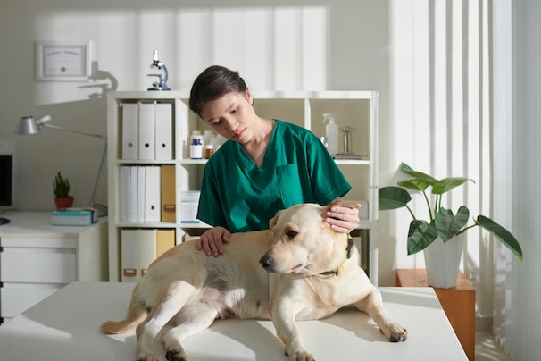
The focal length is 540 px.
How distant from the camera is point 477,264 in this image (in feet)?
11.1

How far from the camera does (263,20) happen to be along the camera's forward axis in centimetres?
344

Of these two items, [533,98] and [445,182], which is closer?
[533,98]

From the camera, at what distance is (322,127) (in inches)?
136

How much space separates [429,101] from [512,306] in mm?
1305

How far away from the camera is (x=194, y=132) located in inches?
125

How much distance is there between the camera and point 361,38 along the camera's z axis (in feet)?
11.2

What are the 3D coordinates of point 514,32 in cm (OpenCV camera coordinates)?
(123, -75, 272)

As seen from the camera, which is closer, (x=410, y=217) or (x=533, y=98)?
(x=533, y=98)

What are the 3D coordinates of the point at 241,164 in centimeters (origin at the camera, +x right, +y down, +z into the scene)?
(-9, -5, 171)

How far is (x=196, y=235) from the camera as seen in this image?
3306 mm

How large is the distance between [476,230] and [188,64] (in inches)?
82.9

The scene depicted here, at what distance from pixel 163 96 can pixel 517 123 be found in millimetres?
1912

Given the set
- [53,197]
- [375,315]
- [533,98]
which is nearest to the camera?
[375,315]

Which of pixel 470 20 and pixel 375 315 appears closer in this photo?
pixel 375 315

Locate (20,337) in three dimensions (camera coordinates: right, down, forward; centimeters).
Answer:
(-58, 36, 124)

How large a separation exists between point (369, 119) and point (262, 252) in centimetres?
185

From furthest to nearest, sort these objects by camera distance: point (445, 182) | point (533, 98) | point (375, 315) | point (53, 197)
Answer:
point (53, 197), point (445, 182), point (533, 98), point (375, 315)

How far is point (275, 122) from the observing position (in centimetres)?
177

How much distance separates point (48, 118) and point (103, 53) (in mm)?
599

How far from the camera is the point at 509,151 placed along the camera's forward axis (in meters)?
2.89

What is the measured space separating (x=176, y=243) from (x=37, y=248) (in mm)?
752

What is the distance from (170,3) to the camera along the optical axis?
348 centimetres
